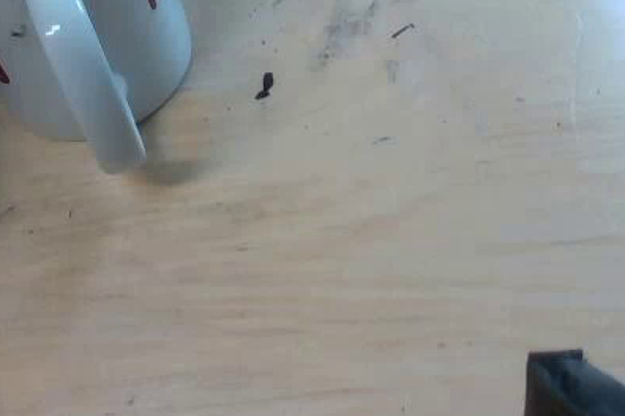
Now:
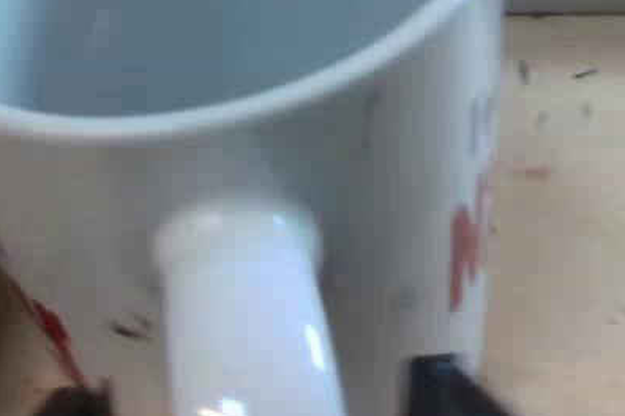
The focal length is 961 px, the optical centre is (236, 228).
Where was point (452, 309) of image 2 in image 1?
[153, 8]
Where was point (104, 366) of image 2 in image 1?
[14, 60]
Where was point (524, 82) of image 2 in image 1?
out of view
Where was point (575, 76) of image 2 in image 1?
out of view
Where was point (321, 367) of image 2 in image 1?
[79, 6]
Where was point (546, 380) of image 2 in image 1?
[223, 48]
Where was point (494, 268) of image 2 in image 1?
[197, 8]
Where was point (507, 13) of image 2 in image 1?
out of view
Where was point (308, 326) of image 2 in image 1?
out of view
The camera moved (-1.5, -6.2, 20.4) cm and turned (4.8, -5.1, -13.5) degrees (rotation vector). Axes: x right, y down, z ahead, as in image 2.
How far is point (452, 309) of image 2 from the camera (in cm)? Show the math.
Match in image 1: (153, 8)
Lens distortion: small
Corrected for the turn = (153, 8) rotated by (-4.8, 5.1, 13.5) degrees = (282, 88)
Parallax in y = 88 - 309 = -221 px
Pixels from centre = 88 - 228 = -140 px
Depth = (focal length · move down - pixels from centre · move ahead) / parallax = (961 · (-6.2) - (-140) · 20.4) / (-221) = (-5958.2 - (-2856)) / (-221) = -3102.2 / (-221) = 14.0 cm
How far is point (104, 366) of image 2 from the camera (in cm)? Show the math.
Match in image 1: (14, 60)
Lens distortion: small
Corrected for the turn = (14, 60) rotated by (-4.8, 5.1, 13.5) degrees = (139, 107)
Parallax in y = 107 - 366 = -259 px
Pixels from centre = 107 - 228 = -121 px
Depth = (focal length · move down - pixels from centre · move ahead) / parallax = (961 · (-6.2) - (-121) · 20.4) / (-259) = (-5958.2 - (-2468.4)) / (-259) = -3489.8 / (-259) = 13.5 cm
